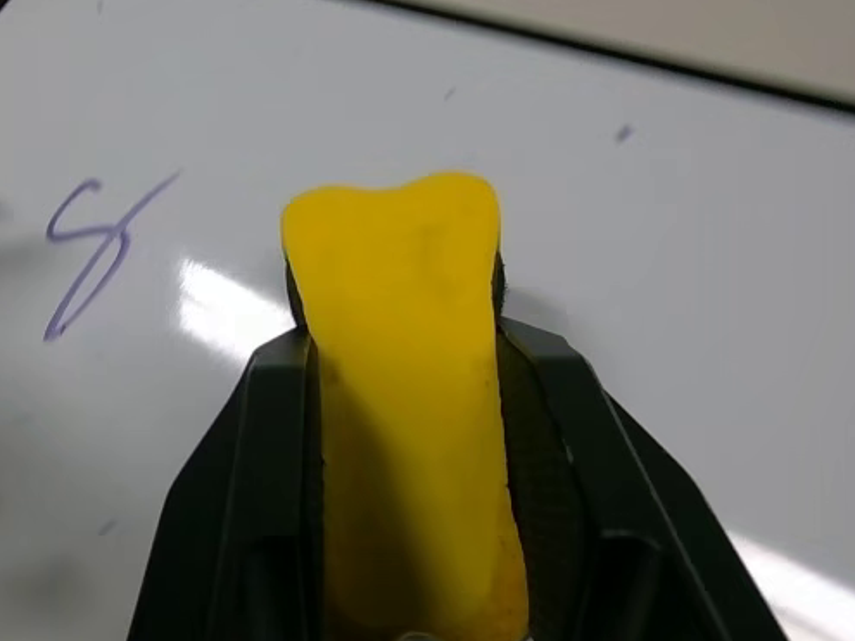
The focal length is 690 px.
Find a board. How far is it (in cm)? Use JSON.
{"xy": [25, 330], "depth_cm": 15.8}
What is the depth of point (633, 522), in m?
0.062
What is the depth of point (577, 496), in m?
0.065
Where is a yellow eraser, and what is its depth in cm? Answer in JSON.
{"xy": [392, 265], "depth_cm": 10.2}
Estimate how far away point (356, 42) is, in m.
0.166
